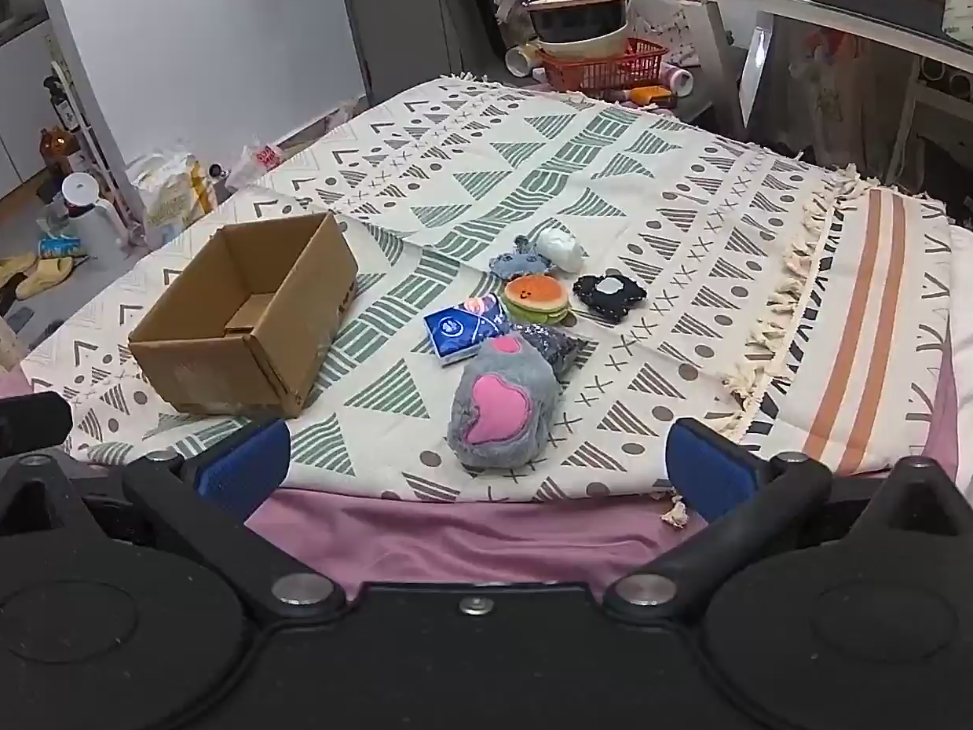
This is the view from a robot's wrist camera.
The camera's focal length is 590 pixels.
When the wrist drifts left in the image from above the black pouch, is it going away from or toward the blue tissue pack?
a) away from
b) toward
b) toward
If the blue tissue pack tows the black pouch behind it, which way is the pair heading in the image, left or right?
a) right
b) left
b) left
